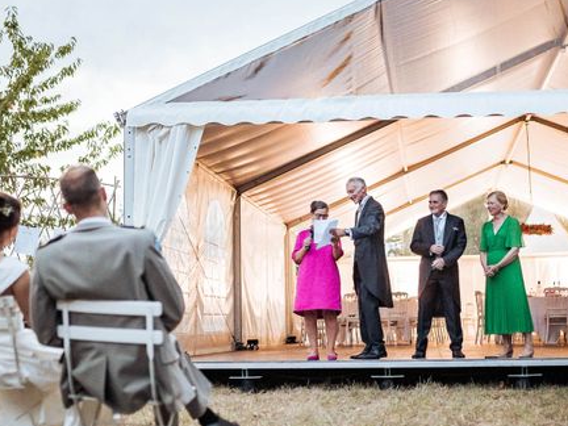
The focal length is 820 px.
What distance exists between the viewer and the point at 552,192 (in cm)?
1480

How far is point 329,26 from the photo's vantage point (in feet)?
21.9

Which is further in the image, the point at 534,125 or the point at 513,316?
the point at 534,125

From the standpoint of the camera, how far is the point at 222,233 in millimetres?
9844

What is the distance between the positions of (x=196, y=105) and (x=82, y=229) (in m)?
3.59

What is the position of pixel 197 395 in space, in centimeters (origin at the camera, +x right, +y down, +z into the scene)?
(-34, 73, 326)

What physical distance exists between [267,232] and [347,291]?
2.84 metres

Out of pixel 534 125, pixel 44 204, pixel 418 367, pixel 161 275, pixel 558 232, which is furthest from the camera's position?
pixel 558 232

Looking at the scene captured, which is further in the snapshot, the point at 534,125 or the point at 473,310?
the point at 473,310

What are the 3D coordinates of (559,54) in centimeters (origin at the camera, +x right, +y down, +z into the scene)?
(251, -144, 743)

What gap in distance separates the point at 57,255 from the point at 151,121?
3.68 meters

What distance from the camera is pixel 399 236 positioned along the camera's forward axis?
1875 cm

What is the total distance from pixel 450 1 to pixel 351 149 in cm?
343

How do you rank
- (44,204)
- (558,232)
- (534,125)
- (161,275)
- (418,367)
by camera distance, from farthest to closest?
1. (558,232)
2. (44,204)
3. (534,125)
4. (418,367)
5. (161,275)

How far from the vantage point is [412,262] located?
15.9 meters

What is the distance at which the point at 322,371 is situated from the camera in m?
6.85

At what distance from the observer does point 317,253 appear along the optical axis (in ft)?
24.5

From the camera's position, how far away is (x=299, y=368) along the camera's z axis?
21.8 feet

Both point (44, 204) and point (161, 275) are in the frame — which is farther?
point (44, 204)

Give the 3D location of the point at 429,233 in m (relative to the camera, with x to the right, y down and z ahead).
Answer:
(1.31, 0.18, 7.34)

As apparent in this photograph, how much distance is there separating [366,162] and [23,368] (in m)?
7.99

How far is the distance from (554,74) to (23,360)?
5.51 metres

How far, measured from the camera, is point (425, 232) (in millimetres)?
7350
